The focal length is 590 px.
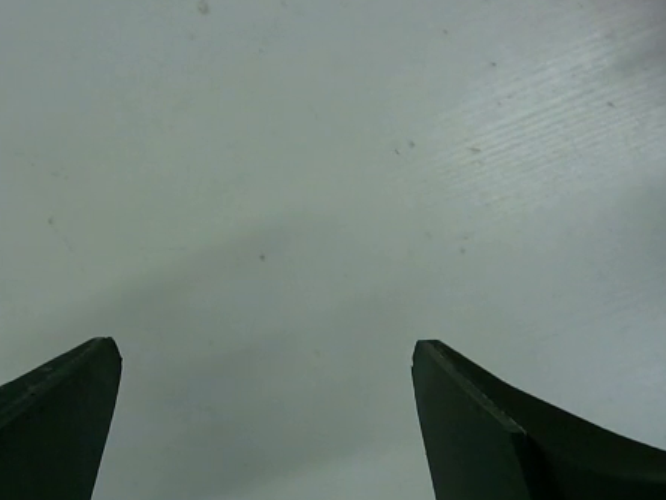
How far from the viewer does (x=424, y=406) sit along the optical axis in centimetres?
14.0

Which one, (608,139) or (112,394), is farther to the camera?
(608,139)

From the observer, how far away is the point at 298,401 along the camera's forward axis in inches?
12.21

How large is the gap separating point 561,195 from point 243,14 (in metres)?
0.181

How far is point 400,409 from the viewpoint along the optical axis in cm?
30.4

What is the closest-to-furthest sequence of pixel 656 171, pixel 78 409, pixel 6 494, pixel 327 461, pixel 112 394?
pixel 6 494 → pixel 78 409 → pixel 112 394 → pixel 656 171 → pixel 327 461

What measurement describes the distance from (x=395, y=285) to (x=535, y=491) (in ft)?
0.733

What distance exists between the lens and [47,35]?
31.1 centimetres

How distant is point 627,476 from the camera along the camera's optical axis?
0.202ft

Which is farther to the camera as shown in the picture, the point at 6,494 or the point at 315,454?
the point at 315,454

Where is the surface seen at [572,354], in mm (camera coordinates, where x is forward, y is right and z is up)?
(294, 117, -52)

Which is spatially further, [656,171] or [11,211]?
[11,211]

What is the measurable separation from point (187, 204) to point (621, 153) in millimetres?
214

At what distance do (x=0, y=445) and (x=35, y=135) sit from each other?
275mm

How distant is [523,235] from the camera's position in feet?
0.961

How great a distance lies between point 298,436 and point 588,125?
0.696 feet

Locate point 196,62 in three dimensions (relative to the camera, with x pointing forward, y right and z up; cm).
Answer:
(30.4, -7.1, 9.7)

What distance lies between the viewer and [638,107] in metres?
0.285

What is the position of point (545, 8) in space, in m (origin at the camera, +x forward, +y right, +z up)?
(0.286, 0.098, 0.112)

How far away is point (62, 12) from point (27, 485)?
0.290 m

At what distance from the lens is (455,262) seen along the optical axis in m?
0.297

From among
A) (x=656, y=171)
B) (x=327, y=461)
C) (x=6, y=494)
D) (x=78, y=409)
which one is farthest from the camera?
(x=327, y=461)

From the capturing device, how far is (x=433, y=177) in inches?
11.64
